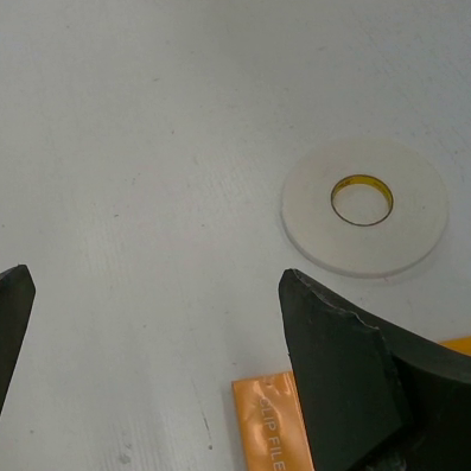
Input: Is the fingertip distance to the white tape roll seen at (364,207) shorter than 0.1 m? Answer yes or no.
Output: No.
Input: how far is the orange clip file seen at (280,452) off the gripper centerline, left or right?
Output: Roughly 2.6 in to the right.
